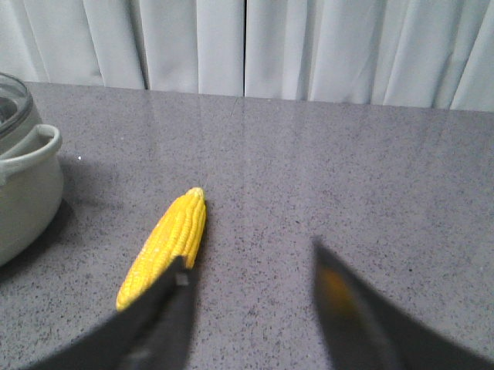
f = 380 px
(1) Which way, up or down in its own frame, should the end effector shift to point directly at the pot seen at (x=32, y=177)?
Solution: Down
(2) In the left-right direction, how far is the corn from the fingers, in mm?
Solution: 69mm left
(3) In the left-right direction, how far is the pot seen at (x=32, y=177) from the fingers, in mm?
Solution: 207mm left
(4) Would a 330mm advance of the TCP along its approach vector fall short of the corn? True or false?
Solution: False
